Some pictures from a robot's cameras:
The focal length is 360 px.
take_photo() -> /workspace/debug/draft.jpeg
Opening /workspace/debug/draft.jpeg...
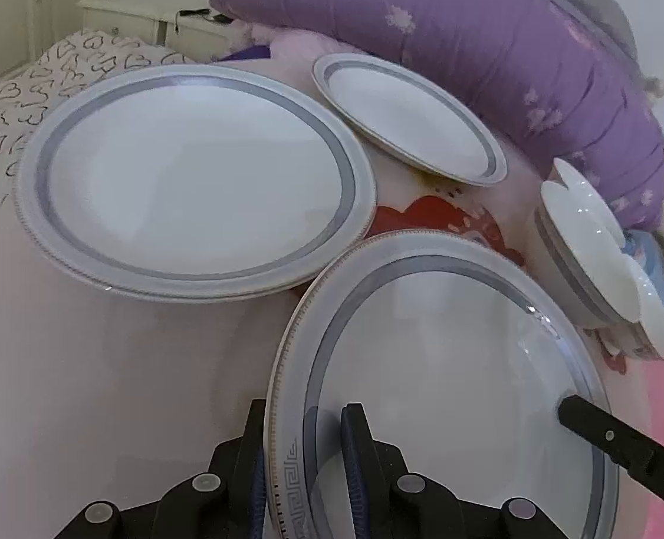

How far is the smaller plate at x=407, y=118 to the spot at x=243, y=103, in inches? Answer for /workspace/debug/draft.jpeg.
~5.8 inches
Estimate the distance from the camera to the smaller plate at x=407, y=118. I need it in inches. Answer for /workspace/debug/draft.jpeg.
~11.4 inches
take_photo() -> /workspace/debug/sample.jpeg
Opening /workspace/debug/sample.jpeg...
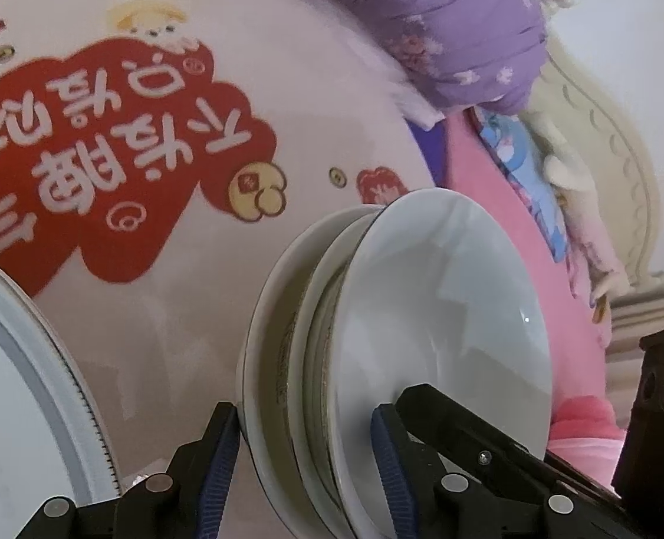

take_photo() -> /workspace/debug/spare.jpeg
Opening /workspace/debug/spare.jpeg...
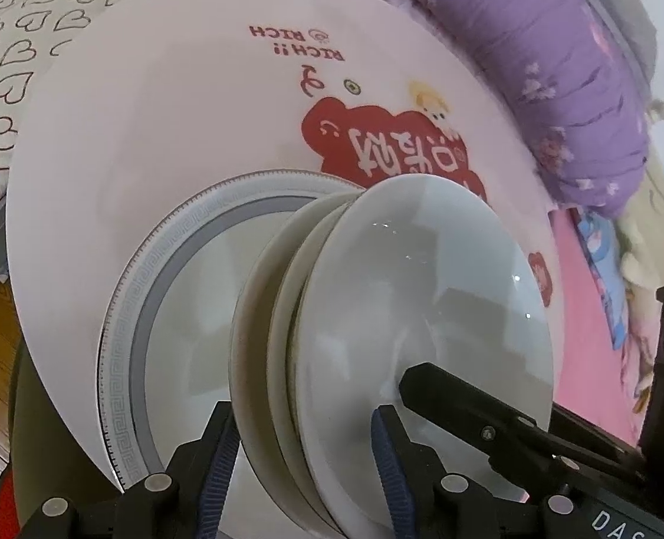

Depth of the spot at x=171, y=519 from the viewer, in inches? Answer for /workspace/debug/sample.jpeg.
~2.4 inches
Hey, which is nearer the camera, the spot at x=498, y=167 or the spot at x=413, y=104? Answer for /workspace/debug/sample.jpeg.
the spot at x=413, y=104
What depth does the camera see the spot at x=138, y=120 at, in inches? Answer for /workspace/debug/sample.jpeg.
~8.3 inches
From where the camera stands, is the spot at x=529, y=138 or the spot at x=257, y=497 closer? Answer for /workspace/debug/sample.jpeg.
the spot at x=257, y=497
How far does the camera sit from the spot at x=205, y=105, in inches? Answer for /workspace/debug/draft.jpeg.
~7.5 inches
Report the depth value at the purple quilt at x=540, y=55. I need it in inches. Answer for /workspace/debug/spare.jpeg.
~16.4 inches
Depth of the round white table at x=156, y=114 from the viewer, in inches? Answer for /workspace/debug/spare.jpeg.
~7.8 inches
